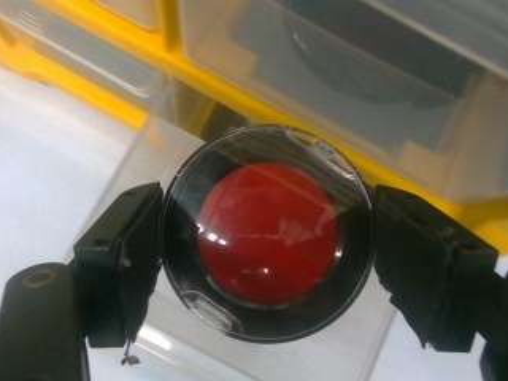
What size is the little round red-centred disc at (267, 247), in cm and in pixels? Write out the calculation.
Physical size ≈ 3.6 cm
Edge pixels: (267, 162), (267, 304)
Apparent size = 304 - 162 = 142 px
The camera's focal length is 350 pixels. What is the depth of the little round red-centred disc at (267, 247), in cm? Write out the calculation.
Distance = focal length · physical size / apparent size = 350 · 3.6 / 142 = 8.9 cm
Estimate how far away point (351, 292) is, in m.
0.087
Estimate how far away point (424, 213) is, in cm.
8.0
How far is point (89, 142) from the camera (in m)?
0.234
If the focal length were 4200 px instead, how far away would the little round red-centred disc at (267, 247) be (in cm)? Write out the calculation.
Distance = focal length · physical size / apparent size = 4200 · 3.6 / 142 = 106.5 cm
